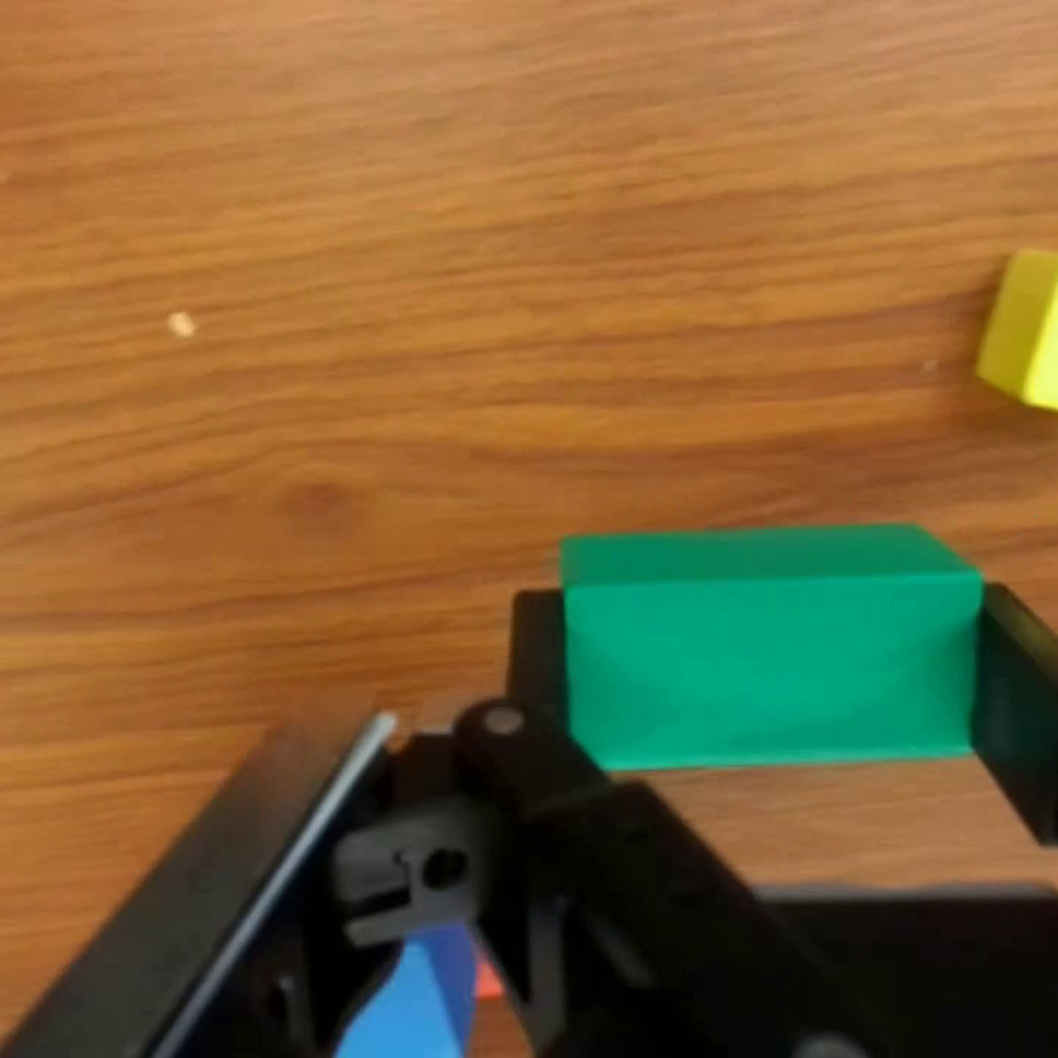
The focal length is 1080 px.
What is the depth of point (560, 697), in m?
0.13
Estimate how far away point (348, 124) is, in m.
0.23
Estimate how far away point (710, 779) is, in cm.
27.3
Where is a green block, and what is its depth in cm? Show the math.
Location: (772, 678)
Edges: (770, 529), (779, 763)
Size in pixels = sqrt((779 - 770)**2 + (763 - 529)**2) = 234 px
Physical size ~ 3.7 cm
Distance = focal length * physical size / size in pixels = 1080 * 3.7 / 234 = 17.1 cm
